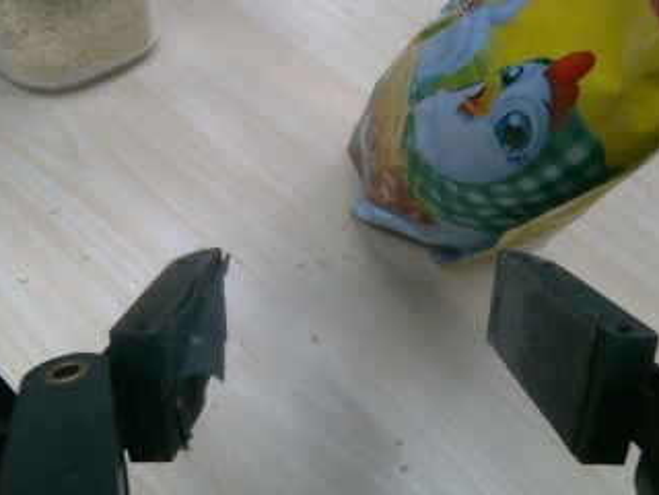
A straight line from the spot at 546,176 to the pouch near 540,124 would be 1.3 cm long.
The distance from the spot at 563,314 to the spot at 272,407 is 8.9 cm.
In this image, the depth of the pouch near 540,124 is roughly 9.8 cm.
